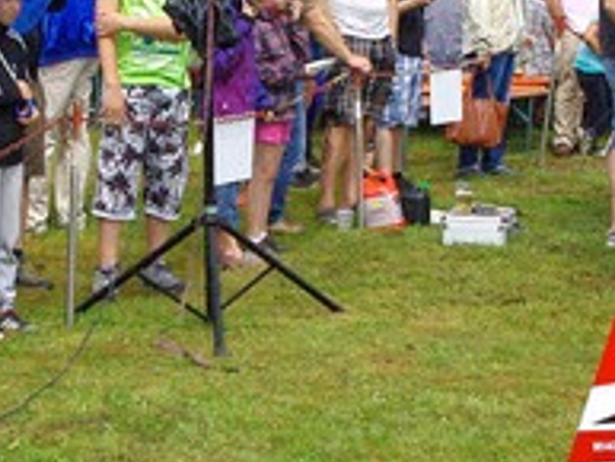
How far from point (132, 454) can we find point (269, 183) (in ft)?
11.3

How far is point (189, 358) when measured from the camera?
6.64 meters

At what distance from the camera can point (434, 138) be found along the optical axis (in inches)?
548

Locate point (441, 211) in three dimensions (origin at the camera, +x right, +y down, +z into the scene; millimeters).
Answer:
(794, -114, 10122)

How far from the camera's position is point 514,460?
5.45 m

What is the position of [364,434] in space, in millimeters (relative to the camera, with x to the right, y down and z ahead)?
(190, 675, 5681)

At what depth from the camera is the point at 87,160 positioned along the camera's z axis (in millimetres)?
9746

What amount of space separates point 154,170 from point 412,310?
4.28ft

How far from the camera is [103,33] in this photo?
23.6 ft

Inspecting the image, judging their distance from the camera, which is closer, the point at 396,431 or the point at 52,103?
the point at 396,431

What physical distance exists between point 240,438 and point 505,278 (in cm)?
295

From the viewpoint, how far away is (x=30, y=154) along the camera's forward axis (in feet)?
26.7

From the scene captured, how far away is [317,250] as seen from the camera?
8971 mm

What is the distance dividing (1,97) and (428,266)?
2731 millimetres

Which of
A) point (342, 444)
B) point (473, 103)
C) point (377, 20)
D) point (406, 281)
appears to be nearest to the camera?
point (342, 444)

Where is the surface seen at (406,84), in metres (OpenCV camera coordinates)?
(0.61, -0.90, 10.44)

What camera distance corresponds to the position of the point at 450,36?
11143mm

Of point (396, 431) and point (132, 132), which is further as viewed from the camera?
point (132, 132)

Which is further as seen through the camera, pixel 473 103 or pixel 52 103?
pixel 473 103

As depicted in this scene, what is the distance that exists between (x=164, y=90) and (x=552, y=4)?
5570 millimetres

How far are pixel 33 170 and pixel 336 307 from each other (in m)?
1.98

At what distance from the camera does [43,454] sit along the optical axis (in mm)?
5422

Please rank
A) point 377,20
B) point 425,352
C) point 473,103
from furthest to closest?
point 473,103
point 377,20
point 425,352
